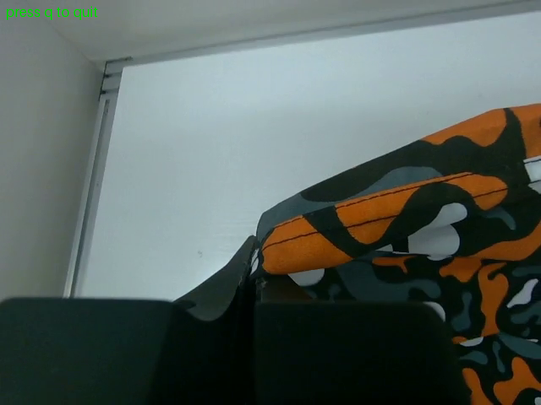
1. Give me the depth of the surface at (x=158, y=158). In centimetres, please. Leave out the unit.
44.6
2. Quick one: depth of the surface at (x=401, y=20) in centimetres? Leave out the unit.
42.1
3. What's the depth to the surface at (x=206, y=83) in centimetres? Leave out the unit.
46.3
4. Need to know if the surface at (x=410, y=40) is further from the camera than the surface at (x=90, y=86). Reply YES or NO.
NO
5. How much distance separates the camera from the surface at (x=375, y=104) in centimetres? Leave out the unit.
39.6
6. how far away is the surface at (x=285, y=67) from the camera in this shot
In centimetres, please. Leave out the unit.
44.1
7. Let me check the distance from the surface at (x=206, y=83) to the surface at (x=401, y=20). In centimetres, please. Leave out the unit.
27.5
